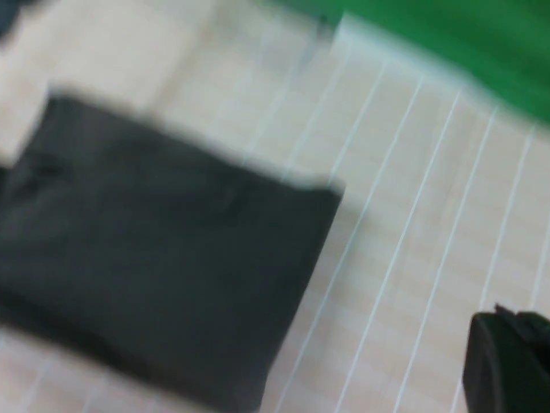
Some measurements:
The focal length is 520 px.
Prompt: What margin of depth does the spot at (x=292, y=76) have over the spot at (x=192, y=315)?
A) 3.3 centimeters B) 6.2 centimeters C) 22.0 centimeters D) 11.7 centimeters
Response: C

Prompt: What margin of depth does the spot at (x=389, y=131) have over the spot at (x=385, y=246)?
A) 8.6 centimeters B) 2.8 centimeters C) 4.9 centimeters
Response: A

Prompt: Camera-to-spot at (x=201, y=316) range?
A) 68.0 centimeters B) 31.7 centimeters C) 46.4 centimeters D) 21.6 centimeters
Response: C

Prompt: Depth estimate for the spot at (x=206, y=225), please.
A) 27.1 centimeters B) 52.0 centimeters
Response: B

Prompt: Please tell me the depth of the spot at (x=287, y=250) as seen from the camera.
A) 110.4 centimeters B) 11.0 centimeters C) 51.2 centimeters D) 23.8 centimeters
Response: C

